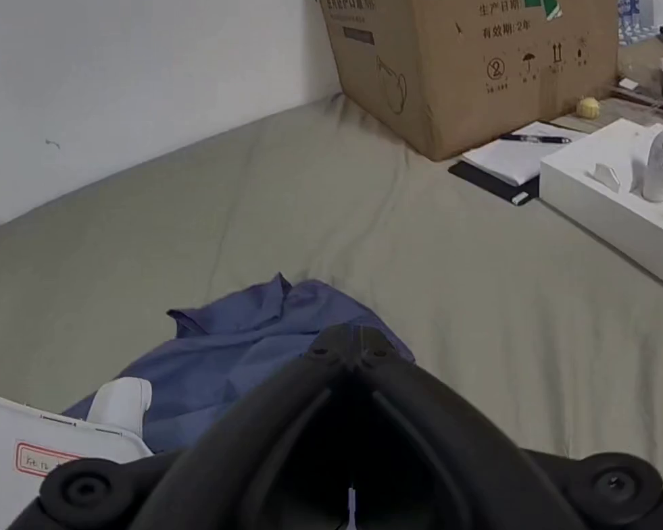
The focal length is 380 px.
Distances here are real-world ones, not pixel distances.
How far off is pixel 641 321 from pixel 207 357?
1.498 ft

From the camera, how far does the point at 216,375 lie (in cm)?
38.9

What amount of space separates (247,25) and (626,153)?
3.269ft

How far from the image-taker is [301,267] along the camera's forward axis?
0.526 meters

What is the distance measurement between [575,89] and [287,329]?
731 mm

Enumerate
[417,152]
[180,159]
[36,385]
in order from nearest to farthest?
[36,385]
[417,152]
[180,159]

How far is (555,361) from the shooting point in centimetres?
32.7

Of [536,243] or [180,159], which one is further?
[180,159]

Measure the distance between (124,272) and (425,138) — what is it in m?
0.588

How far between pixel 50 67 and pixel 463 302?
3.933 feet

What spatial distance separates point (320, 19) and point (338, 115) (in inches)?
13.04

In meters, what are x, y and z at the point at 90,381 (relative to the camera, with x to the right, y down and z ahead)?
(-0.312, 0.170, 0.442)

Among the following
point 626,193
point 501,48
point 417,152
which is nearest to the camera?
point 626,193

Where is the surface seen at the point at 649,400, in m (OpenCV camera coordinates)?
(0.276, 0.142, 0.260)

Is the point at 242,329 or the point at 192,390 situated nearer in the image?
the point at 192,390

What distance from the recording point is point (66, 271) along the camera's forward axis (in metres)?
0.666

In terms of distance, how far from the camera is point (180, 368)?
1.316 ft

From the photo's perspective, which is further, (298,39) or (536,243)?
(298,39)

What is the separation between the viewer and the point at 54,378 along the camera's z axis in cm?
45.4

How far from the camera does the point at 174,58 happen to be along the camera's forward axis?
36.39 inches

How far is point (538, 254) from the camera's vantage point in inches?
16.91

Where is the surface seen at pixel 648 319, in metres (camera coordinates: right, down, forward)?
(0.322, 0.078, 0.313)

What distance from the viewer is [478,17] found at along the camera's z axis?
1.656 feet
